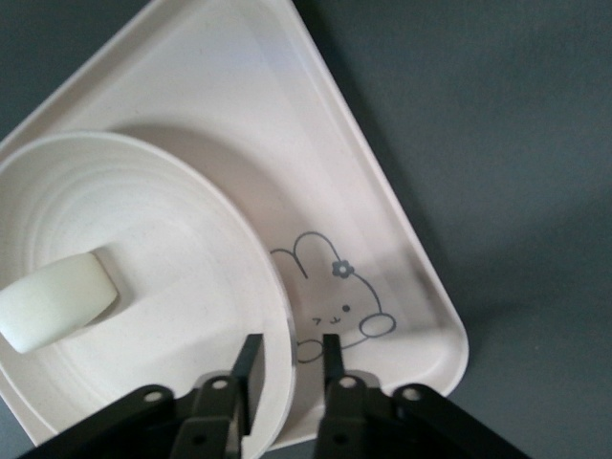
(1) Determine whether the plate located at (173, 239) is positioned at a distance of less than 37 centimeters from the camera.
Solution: yes
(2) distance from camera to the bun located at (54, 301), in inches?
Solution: Depth: 7.5 inches.
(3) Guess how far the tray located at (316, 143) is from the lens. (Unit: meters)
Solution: Somewhere near 0.166 meters.
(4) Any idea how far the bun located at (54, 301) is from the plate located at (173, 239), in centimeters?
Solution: About 6.8 centimeters.
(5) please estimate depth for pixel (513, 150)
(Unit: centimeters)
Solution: The depth is 14.8 centimeters.
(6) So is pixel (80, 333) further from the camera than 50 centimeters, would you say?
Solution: no
